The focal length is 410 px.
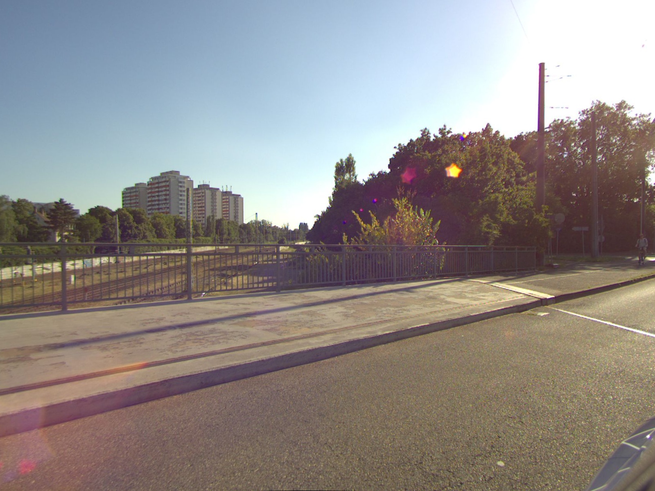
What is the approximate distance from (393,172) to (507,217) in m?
11.9

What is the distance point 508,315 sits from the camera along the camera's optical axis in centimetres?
870

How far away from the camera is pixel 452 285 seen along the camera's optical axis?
12.6m

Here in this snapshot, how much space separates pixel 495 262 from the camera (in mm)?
20496

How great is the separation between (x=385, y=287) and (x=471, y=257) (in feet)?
31.5

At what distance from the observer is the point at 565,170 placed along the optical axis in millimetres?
51940

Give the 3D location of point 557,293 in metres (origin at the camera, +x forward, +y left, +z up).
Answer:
(10.99, -6.03, -1.23)

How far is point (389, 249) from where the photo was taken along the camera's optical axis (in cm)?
1499

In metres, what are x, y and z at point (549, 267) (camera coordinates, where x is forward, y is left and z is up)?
(22.38, -11.91, -1.13)

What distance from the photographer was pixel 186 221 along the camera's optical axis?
54889 millimetres

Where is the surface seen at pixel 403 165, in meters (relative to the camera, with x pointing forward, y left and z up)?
(31.93, -5.91, 5.97)

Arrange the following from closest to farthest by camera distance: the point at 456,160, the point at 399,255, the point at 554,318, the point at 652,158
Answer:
the point at 554,318 → the point at 399,255 → the point at 456,160 → the point at 652,158

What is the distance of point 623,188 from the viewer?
157 feet

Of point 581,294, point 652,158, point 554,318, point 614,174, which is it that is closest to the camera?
point 554,318

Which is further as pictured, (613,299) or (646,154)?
(646,154)

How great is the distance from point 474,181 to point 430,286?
1428 cm

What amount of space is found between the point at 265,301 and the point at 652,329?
7.13 m

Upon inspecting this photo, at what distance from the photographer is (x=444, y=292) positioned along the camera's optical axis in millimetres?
10772

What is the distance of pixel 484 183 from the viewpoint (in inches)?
908

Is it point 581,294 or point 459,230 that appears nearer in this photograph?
point 581,294

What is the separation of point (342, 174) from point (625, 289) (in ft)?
125

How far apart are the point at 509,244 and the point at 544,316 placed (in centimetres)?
1130

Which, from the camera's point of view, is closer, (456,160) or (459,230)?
(459,230)
